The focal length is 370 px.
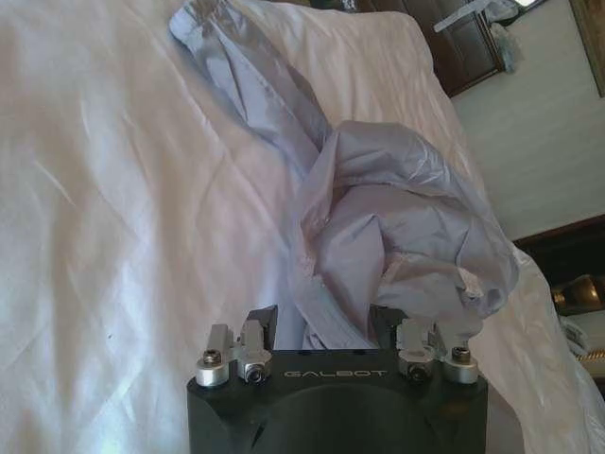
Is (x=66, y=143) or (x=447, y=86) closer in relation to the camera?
(x=66, y=143)

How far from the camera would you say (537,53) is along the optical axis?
2864 mm

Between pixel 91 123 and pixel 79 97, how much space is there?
1.4cm

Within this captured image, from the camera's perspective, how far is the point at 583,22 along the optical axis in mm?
2680

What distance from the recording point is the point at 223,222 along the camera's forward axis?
246 millimetres

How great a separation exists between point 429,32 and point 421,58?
1.639 m

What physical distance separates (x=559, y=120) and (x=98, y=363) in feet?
12.210

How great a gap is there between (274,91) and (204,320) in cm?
18.9

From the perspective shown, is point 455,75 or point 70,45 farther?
point 455,75

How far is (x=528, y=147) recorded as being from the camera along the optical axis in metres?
3.190

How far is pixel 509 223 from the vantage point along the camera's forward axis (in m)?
3.552

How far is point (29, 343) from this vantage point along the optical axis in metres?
0.148

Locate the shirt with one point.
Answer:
[379, 218]

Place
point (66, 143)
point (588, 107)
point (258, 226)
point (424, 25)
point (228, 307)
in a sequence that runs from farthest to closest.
point (588, 107) → point (424, 25) → point (258, 226) → point (228, 307) → point (66, 143)

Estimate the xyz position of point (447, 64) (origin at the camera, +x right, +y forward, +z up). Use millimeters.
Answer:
(1040, 2685, 1212)

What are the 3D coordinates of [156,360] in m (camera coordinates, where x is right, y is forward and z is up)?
(-0.074, 0.186, -0.065)

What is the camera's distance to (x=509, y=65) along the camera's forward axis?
2.565 m

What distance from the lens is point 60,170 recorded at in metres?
0.171
